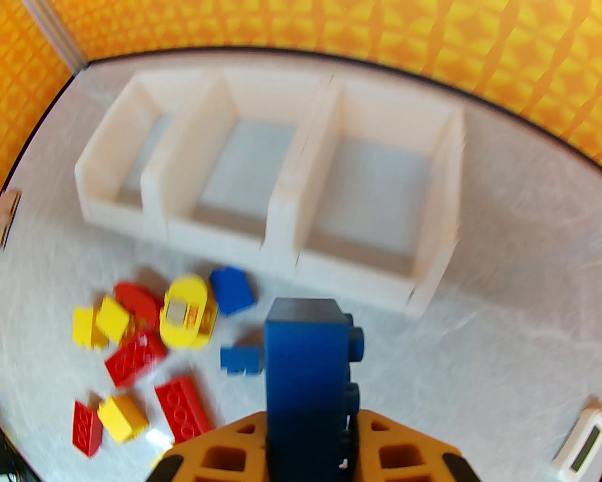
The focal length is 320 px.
In this image, the depth of the tabletop @ <508, 291> is roughly 25.6 centimetres.
The image puts the point at <272, 280> at a depth of 28.2 centimetres.
Straight-line distance, the tabletop @ <508, 291> to the point at <364, 90>: 23.0 centimetres.
In camera coordinates, the point at <415, 19> has a depth of 27.0 centimetres.
